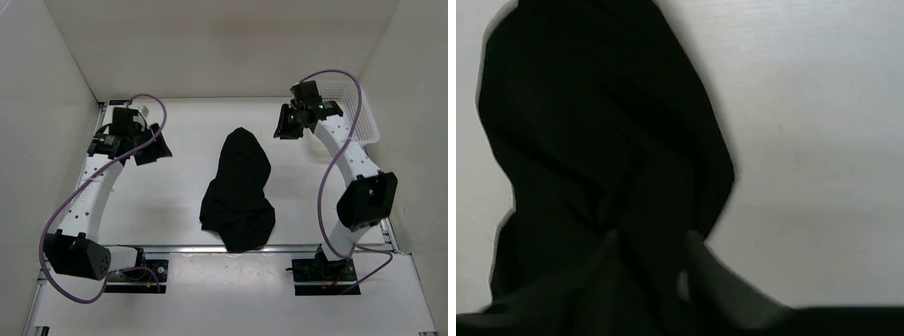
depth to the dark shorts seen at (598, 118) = 30.8 cm
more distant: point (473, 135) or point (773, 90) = point (473, 135)
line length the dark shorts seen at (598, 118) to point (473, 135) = 17.7 cm
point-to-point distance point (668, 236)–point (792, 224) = 10.5 cm
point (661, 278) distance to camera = 34.9 cm
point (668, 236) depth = 33.5 cm
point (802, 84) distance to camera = 29.6 cm
